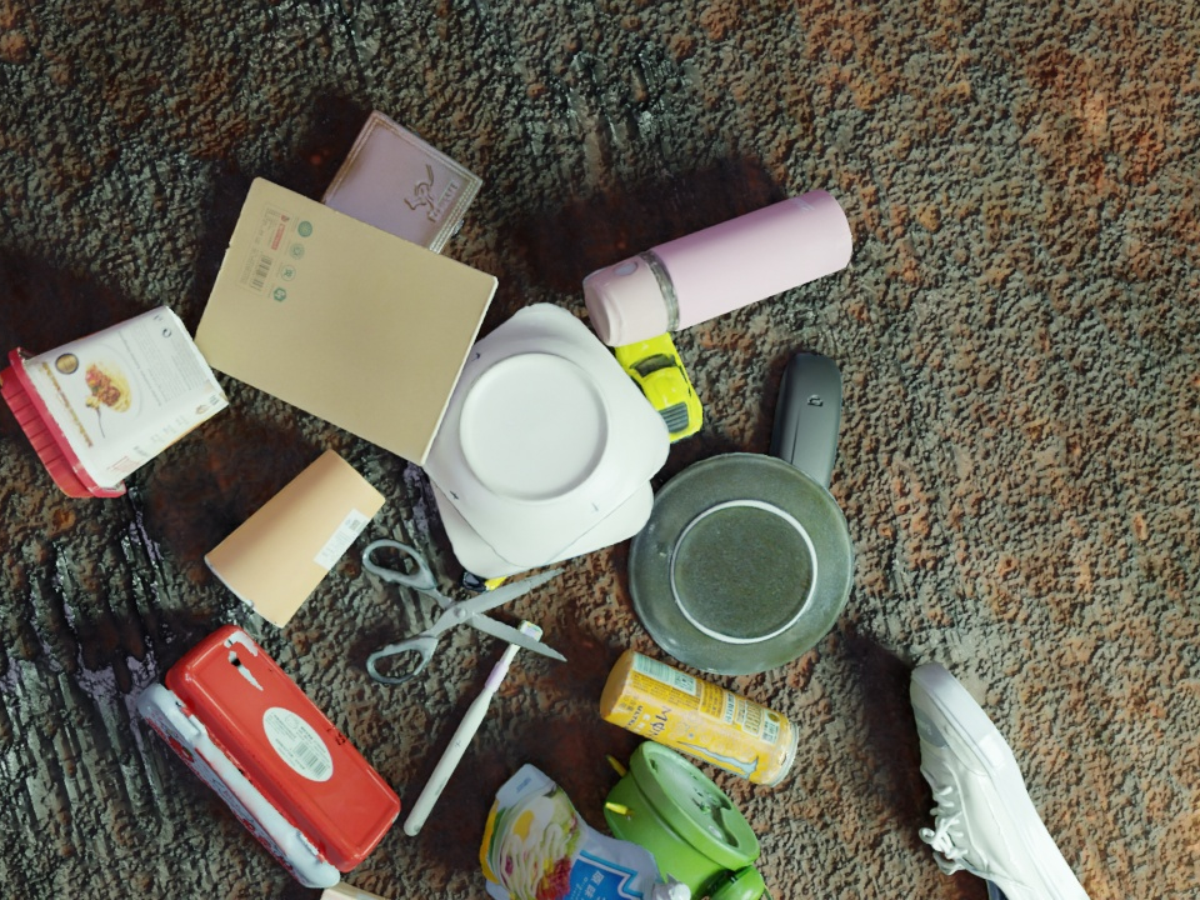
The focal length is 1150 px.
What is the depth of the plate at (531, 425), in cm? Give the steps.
Opposite edges: (536, 303), (536, 568)
Real span across the view ≈ 19.5 cm
Span in the image = 568 - 303 = 265 px
Distance from the camera = focal length × real span / span in the image = 1150 × 19.5 / 265 = 84.6 cm
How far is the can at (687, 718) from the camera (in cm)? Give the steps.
Opposite edges: (607, 680), (794, 758)
Real span across the view ≈ 15.7 cm
Span in the image = √((794 - 607)² + (758 - 680)²) = 203 px
Distance from the camera = focal length × real span / span in the image = 1150 × 15.7 / 203 = 88.9 cm
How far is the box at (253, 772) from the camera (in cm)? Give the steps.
Opposite edges: (180, 658), (368, 857)
Real span across the view ≈ 20.6 cm
Span in the image = √((368 - 180)² + (857 - 658)²) = 274 px
Distance from the camera = focal length × real span / span in the image = 1150 × 20.6 / 274 = 86.5 cm
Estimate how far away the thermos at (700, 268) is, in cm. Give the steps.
Opposite edges: (590, 317), (849, 224)
Real span across the view ≈ 21.0 cm
Span in the image = √((849 - 590)² + (317 - 224)²) = 275 px
Distance from the camera = focal length × real span / span in the image = 1150 × 21.0 / 275 = 87.8 cm
